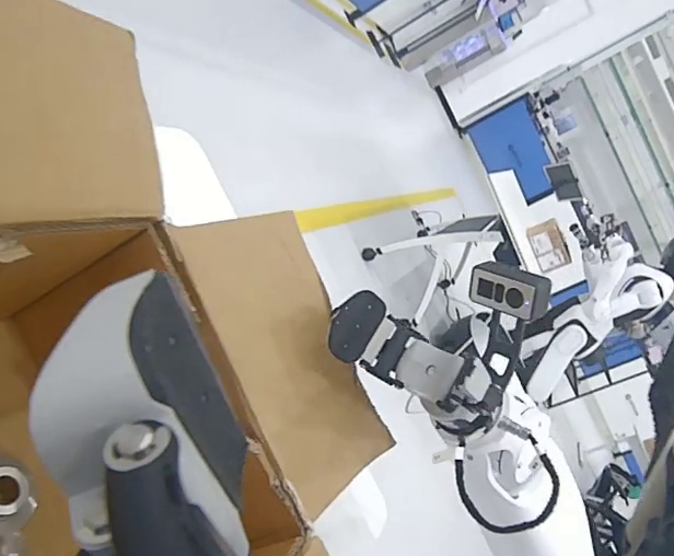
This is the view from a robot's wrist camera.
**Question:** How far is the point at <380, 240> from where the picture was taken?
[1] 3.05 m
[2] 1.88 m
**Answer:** 1

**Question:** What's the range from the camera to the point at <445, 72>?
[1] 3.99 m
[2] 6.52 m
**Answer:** 2

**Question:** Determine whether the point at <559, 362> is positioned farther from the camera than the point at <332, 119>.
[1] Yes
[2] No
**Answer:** 2

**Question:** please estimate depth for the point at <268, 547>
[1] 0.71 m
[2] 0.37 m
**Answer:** 2

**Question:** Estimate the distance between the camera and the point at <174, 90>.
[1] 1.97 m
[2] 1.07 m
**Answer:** 1

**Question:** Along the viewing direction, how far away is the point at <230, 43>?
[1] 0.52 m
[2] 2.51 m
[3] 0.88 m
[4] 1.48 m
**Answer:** 2

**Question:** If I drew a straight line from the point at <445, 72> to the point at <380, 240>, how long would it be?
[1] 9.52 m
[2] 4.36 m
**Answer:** 2

